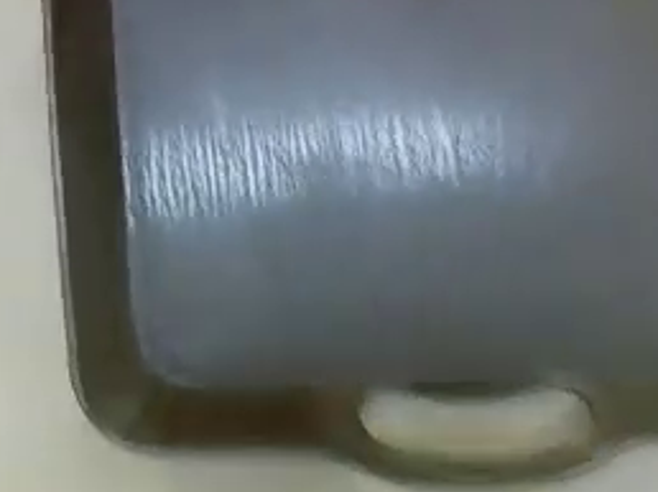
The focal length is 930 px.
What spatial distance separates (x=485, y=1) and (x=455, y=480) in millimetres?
169

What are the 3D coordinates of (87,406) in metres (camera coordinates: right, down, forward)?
(-0.083, 0.054, 0.307)

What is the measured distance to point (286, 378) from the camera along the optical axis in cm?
33.6

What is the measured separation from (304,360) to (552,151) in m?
0.118

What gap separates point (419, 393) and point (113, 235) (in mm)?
125

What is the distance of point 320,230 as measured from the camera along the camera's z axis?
1.085 ft

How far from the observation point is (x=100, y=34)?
0.317 m

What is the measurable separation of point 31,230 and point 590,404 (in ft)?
0.710

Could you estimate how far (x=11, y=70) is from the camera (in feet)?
1.069

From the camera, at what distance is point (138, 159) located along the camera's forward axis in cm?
32.7

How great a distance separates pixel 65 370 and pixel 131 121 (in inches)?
3.81

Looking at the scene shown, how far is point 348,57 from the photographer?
1.067 feet

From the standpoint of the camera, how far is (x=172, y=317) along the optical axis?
333mm

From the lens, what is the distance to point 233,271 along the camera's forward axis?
0.332m

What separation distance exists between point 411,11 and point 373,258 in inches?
3.53

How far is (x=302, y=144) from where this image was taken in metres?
0.328

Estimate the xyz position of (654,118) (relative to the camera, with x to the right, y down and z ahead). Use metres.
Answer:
(0.120, -0.050, 0.330)

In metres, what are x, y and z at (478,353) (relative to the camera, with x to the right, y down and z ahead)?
(0.055, 0.038, 0.335)
